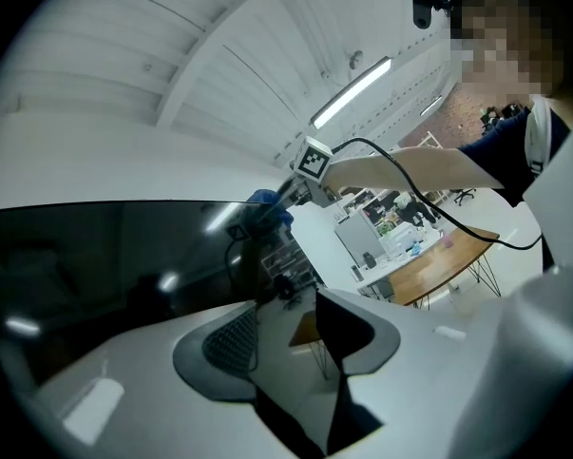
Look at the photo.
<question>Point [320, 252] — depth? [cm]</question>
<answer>Around 145.3 centimeters.</answer>
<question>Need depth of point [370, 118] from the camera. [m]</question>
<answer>Approximately 2.362 meters.</answer>
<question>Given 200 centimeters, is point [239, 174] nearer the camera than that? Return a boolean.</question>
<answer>True</answer>
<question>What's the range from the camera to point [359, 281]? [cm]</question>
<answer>Depth: 167.6 centimeters.</answer>
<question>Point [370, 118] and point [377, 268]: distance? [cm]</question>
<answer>Estimated: 306.2 centimeters.</answer>
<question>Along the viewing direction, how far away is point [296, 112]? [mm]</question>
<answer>Roughly 1456 millimeters from the viewpoint.</answer>
